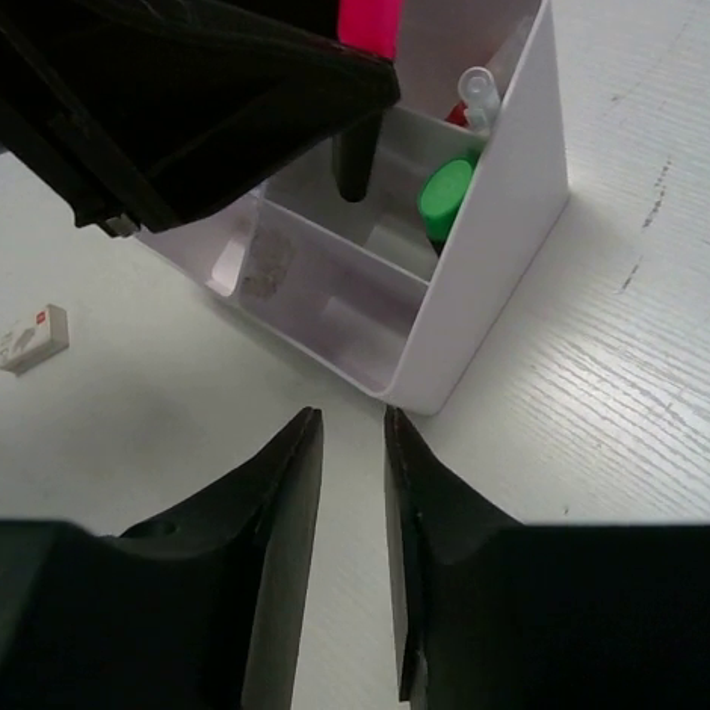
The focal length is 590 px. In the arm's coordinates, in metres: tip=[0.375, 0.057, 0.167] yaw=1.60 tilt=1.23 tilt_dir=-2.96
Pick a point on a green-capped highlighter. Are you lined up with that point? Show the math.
Green-capped highlighter: pixel (447, 197)
Spot straight below the gripper: (490, 482)
Error right in the image ≈ 0.014 m (measured parallel to the ground, though from here the point appears left of the landing spot)
Error up in the image ≈ 0.089 m
Image right, in the arm's axes = (cos(yaw), sin(yaw)) = (cos(1.60), sin(1.60)) = (-0.029, 1.000)
Image up, in the arm's axes = (-sin(yaw), cos(yaw)) = (-1.000, -0.029)
Move = error right × image right + error up × image up = 0.014 × (-0.029, 1.000) + 0.089 × (-1.000, -0.029) = (-0.089, 0.011) m
Target = tip + move = (0.375, 0.057) + (-0.089, 0.011) = (0.286, 0.068) m
Length of the move = √((-0.089)² + 0.011²) = 0.090 m
Lined up (within 0.02 m)? 0.090 ≥ 0.02, so no
